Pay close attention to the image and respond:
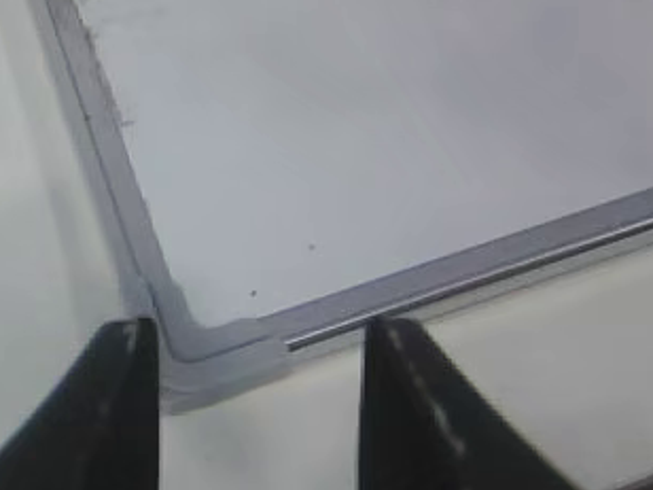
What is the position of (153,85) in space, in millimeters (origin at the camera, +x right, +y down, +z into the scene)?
(-69, -63, 410)

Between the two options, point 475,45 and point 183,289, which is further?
point 475,45

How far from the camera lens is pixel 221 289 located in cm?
36.9

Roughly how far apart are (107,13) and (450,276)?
0.594ft

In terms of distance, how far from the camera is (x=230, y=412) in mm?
359

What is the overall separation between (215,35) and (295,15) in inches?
1.38

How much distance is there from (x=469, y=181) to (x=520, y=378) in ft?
0.241

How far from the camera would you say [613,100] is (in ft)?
1.355

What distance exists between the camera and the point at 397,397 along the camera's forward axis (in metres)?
0.101

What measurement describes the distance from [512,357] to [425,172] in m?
0.073

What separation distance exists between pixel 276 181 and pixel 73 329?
9.2 centimetres

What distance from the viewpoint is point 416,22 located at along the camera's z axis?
1.407ft

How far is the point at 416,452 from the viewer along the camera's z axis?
9.4 cm

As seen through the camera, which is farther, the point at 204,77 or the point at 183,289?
the point at 204,77

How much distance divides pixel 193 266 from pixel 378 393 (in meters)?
0.270

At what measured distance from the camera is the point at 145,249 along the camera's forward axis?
37.5 cm

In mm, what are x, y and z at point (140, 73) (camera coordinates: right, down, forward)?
(-75, -69, 413)

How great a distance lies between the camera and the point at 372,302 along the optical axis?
1.208ft

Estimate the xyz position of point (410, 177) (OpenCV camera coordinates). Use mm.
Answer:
(31, -26, 394)

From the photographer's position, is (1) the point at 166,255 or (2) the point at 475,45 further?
(2) the point at 475,45

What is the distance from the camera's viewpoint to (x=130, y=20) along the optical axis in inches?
16.75
